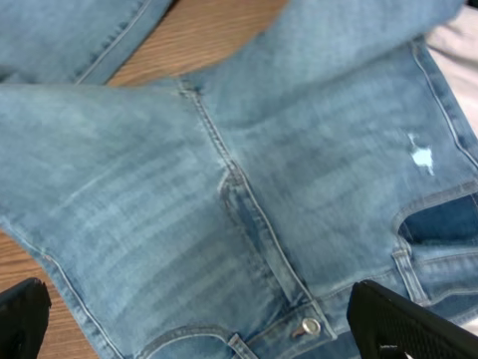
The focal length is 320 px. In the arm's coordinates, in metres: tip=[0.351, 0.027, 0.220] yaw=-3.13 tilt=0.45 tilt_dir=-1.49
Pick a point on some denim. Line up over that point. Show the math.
Denim: pixel (217, 190)
Where the gripper would land: (206, 218)
Gap right in the image ≈ 0.010 m
Gap up in the image ≈ 0.027 m
Image right, in the arm's axes = (cos(yaw), sin(yaw)) = (cos(-3.13), sin(-3.13)) = (-1.000, -0.012)
Image up, in the arm's axes = (-sin(yaw), cos(yaw)) = (0.012, -1.000)
Move = gap right × image right + gap up × image up = 0.010 × (-1.000, -0.012) + 0.027 × (0.012, -1.000) = (-0.010, -0.027) m
Goal = tip + move = (0.351, 0.027) + (-0.010, -0.027) = (0.341, 0.000) m
Length of the move = √((-0.010)² + (-0.027)²) = 0.029 m
Lined up before moving (within 0.02 m)? 0.029 ≥ 0.02, so no
